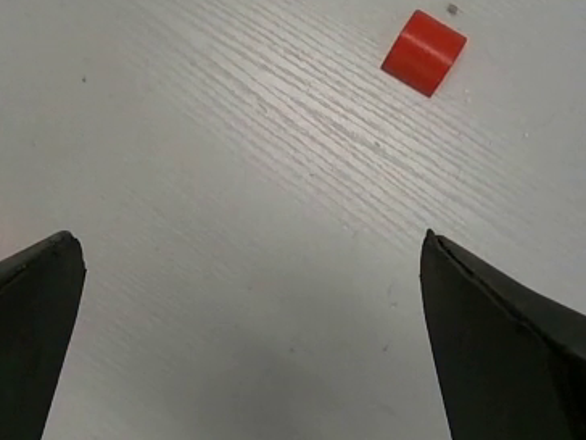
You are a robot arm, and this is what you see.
Q: In this picture, how far from the camera is pixel x=425, y=427?
A: 0.332 metres
Q: How far apart, point to point, are pixel x=366, y=158 and pixel x=425, y=427?
A: 0.142 metres
Q: Tell me the distance from the viewpoint to pixel x=385, y=405.
A: 0.333 metres
Q: Find the distance between pixel x=126, y=250 and pixel x=551, y=237.
A: 0.223 metres
Q: Work out how far pixel x=551, y=237 is from the camera's viewpoint.
A: 0.327 metres
Q: depth from camera for pixel x=134, y=374
A: 0.341 metres
Q: distance from camera to pixel x=366, y=158?
A: 0.332 metres
